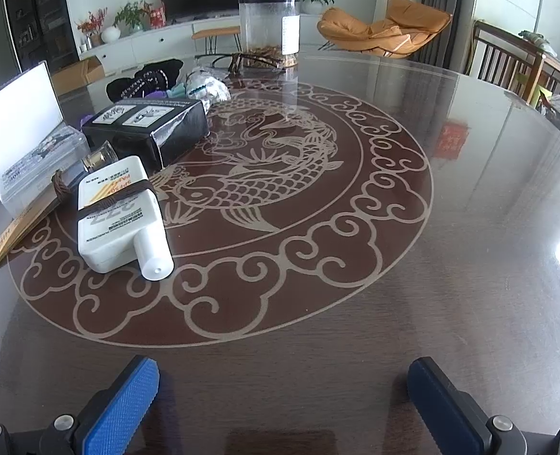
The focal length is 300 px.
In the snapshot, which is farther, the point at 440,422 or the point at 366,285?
the point at 366,285

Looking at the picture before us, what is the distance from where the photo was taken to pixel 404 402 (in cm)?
9.6

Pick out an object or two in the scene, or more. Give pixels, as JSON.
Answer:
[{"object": "clear jar", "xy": [269, 27]}]

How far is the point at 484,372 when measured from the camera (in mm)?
101

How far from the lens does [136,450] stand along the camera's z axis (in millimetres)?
82

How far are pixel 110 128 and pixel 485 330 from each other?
283mm

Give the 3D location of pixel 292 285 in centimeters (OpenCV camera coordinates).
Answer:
(0.6, 2.7, 13.6)

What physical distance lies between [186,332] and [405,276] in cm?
10.9

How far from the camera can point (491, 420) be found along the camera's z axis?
2.15 inches

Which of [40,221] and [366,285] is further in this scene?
[40,221]

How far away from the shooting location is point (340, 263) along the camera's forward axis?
14.5 cm

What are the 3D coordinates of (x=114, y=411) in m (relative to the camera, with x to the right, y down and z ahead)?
(-0.051, 0.054, 0.066)

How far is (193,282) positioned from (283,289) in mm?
44

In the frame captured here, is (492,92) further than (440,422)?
Yes

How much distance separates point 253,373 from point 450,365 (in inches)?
3.49

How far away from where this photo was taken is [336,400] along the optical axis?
0.325 ft

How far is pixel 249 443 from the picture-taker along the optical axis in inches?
3.45

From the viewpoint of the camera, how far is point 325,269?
143 millimetres
